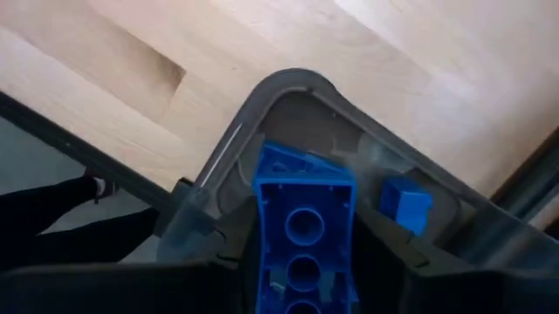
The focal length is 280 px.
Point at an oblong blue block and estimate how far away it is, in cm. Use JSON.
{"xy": [303, 218], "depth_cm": 8.9}
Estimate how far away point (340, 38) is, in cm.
19.2
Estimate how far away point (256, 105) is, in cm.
20.5
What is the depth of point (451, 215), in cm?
22.1
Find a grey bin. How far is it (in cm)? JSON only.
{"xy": [288, 83], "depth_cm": 20.1}
